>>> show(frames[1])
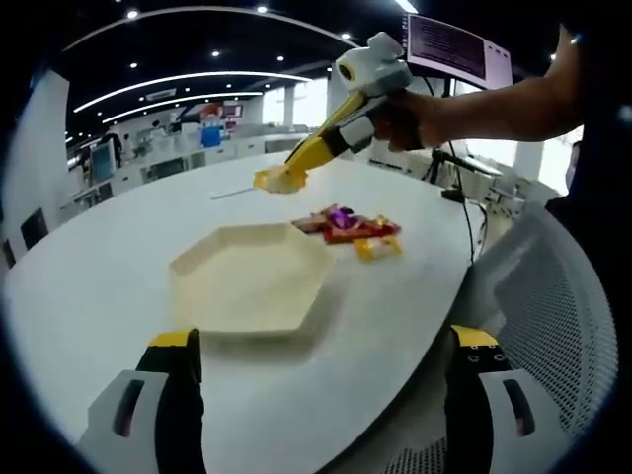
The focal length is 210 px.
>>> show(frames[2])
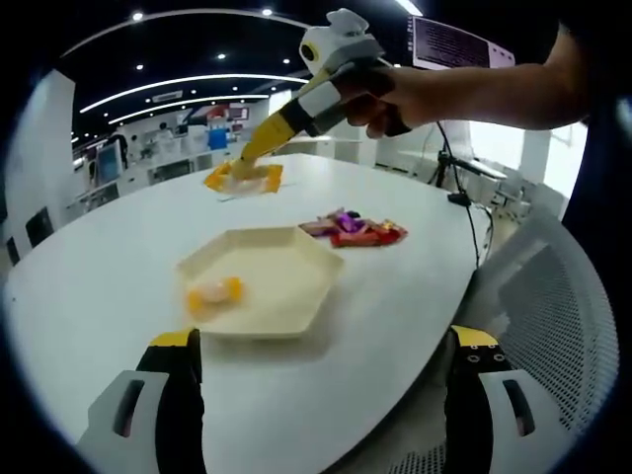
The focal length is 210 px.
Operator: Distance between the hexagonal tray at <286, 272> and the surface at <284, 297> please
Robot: 48 mm.
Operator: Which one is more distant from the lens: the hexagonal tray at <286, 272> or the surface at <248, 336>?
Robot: The hexagonal tray at <286, 272>.
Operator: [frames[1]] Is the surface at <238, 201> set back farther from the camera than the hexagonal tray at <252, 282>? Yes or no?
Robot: Yes.
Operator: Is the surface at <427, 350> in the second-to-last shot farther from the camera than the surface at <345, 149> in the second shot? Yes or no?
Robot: No.
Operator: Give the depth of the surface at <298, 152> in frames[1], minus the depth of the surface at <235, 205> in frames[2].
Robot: -293 mm.
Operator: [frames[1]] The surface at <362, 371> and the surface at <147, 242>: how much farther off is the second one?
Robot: 155 mm.
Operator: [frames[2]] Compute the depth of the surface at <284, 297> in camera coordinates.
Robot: 237 mm.
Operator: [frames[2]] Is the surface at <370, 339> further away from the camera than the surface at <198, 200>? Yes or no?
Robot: No.
